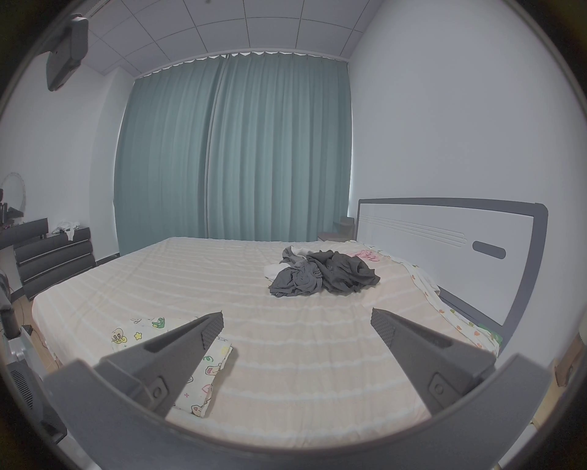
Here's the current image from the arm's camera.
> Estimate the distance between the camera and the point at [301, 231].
Approx. 1.87 metres
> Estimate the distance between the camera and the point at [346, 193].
Approx. 1.84 metres
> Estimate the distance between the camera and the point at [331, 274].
Approx. 0.60 metres
